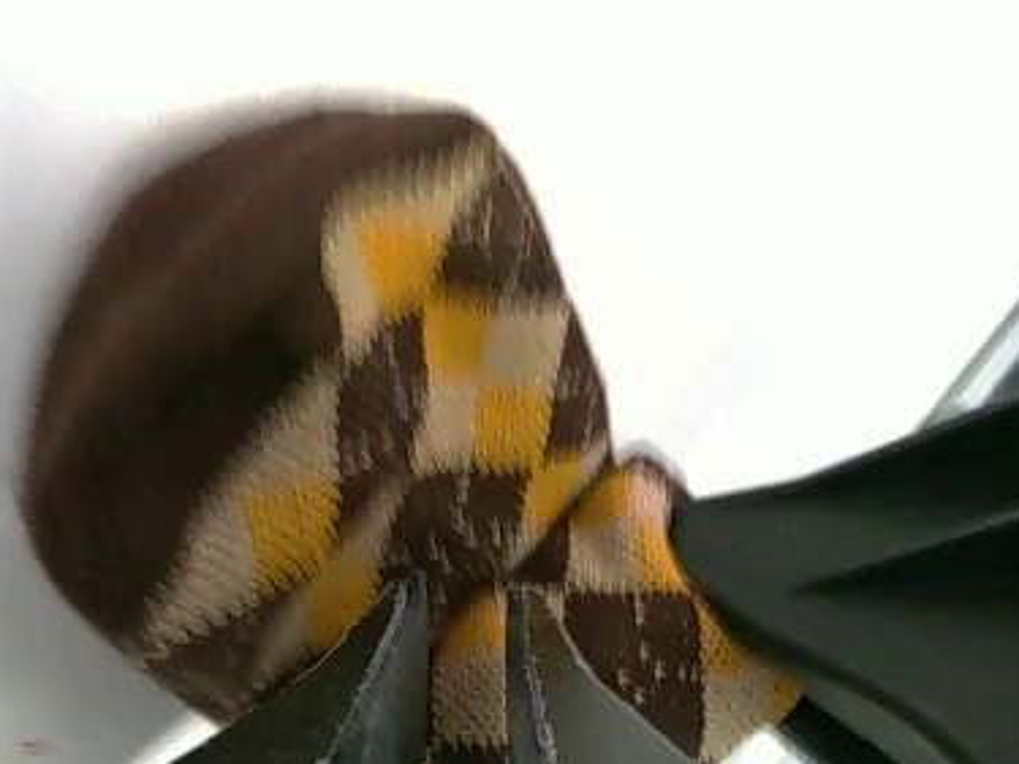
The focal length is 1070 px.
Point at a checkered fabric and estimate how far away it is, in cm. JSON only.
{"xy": [425, 430], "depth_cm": 14.9}
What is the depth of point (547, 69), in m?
0.167
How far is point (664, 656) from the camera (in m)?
0.166
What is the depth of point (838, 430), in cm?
28.3
